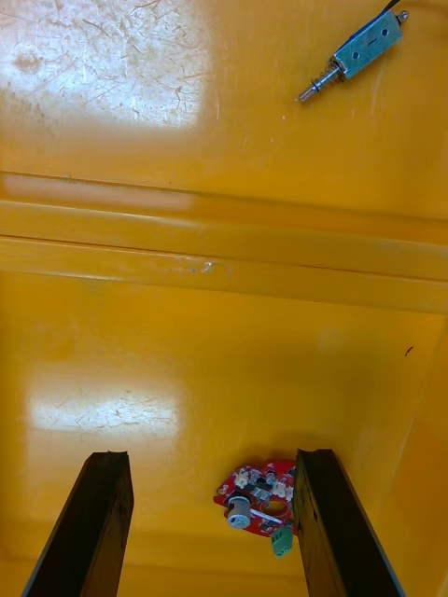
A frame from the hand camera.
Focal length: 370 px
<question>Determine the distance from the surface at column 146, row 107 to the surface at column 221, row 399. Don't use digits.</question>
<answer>Eighteen centimetres</answer>
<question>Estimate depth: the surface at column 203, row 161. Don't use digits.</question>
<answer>Twenty centimetres</answer>
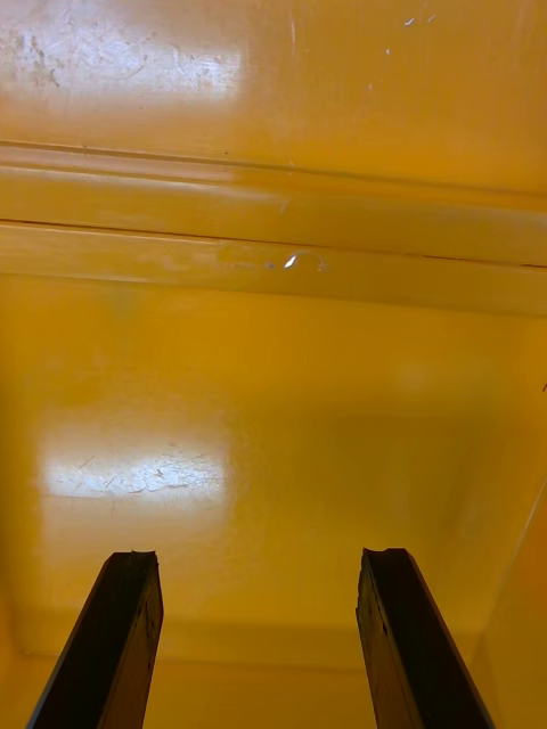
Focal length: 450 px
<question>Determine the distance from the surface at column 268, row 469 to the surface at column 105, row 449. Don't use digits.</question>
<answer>Eight centimetres</answer>
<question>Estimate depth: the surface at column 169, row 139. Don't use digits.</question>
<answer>Seventeen centimetres</answer>
